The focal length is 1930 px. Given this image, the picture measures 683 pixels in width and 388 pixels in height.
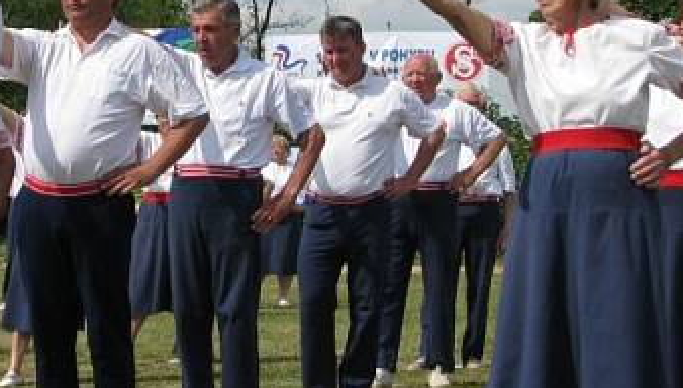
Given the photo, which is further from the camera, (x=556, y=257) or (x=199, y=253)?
(x=199, y=253)

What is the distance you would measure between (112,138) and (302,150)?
279cm

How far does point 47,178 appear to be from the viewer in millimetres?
8467

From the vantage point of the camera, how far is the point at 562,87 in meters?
6.74

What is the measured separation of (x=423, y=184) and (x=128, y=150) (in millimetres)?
5966

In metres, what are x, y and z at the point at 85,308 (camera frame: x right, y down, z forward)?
(-1.15, 0.52, 8.63)

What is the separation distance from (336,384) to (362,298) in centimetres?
56

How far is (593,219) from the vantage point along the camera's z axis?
6689 millimetres

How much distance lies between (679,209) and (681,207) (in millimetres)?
15

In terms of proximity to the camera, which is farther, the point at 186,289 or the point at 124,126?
the point at 186,289

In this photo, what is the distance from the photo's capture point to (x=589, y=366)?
6649 mm

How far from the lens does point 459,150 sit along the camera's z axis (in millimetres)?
14660

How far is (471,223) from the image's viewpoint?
52.3 feet

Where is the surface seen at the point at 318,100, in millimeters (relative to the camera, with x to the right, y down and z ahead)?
(-147, -596, 12257)

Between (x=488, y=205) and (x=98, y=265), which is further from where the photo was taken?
(x=488, y=205)

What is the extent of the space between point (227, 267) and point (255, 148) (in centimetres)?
68

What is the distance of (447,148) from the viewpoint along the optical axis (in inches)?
568

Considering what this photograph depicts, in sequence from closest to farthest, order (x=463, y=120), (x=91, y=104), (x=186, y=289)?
(x=91, y=104), (x=186, y=289), (x=463, y=120)

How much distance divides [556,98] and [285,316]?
1488cm

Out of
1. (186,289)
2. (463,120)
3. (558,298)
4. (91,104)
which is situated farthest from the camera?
(463,120)

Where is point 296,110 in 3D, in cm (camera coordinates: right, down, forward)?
(-26, -48, 1098)

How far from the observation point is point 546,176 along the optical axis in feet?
22.2

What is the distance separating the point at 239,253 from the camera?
10.4 m
